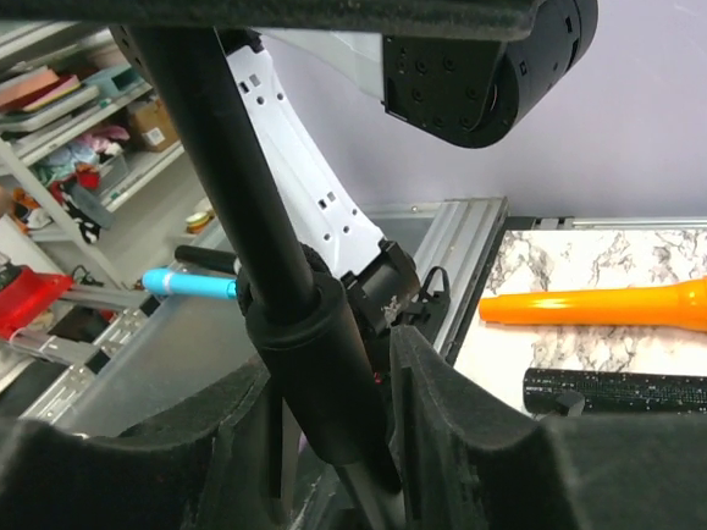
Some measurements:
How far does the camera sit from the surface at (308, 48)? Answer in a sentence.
The surface at (308, 48) is at a depth of 23.8 centimetres.
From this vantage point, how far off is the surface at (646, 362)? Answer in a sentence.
The surface at (646, 362) lies at roughly 41.0 centimetres from the camera.
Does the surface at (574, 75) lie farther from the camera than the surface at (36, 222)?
no
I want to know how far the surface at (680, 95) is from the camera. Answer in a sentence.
Along the camera's viewing axis, the surface at (680, 95) is 48.1 centimetres out.
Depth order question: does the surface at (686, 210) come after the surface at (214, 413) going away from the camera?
yes
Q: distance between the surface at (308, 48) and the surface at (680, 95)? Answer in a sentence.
The distance from the surface at (308, 48) to the surface at (680, 95) is 43.9 centimetres.
